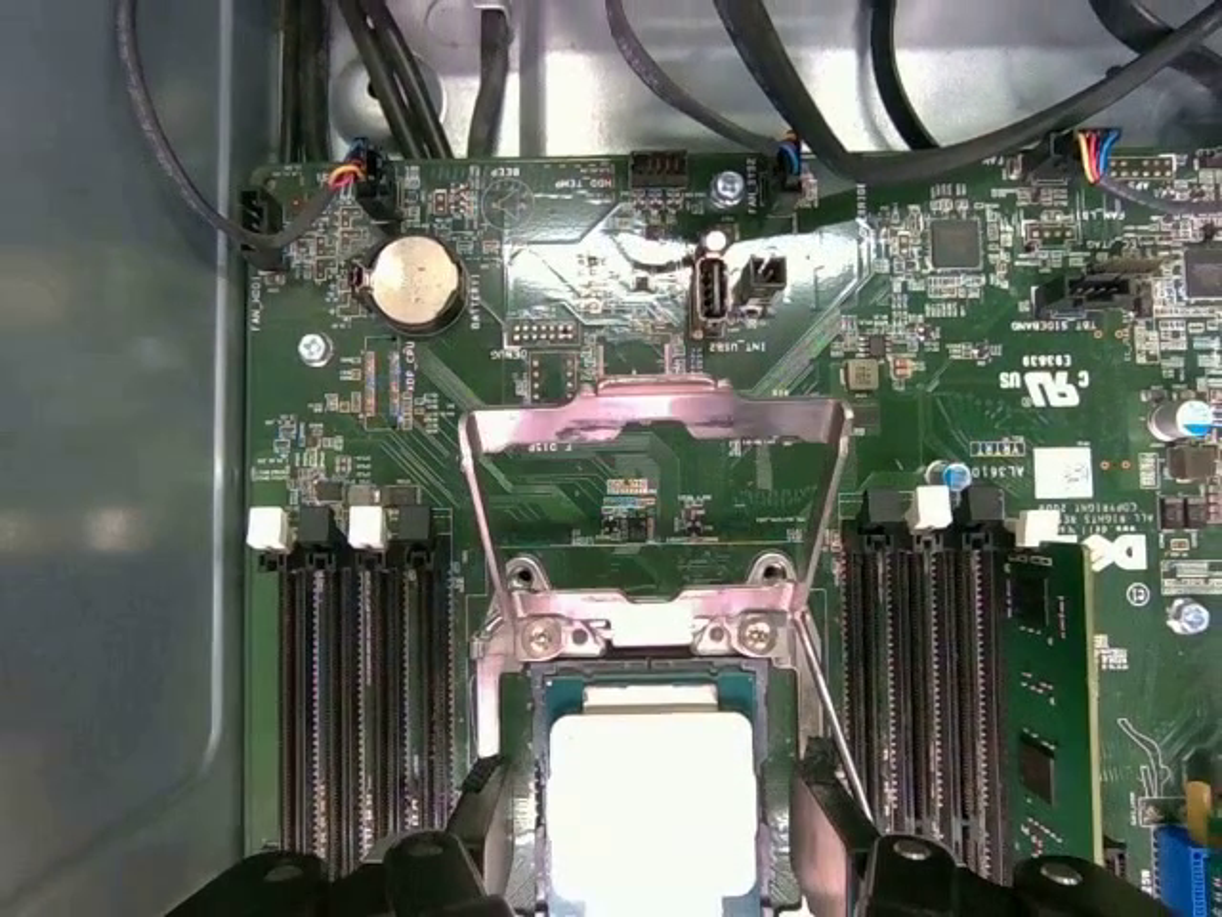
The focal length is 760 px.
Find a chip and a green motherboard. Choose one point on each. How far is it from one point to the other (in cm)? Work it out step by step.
Chip: at (951, 237), depth ≈ 17.3 cm
Green motherboard: at (1012, 325), depth ≈ 17.2 cm
Offset in the image plane ≈ 2.5 cm
Depth offset = 17.3 - 17.2 = 0.1 cm
Distance = √(offset in the image plane² + depth offset²) = √(2.5² + 0.1²) = 2.5 cm
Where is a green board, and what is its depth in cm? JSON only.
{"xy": [905, 319], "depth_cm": 17.3}
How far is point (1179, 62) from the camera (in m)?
0.171
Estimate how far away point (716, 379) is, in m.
0.174
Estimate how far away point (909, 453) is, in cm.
17.1
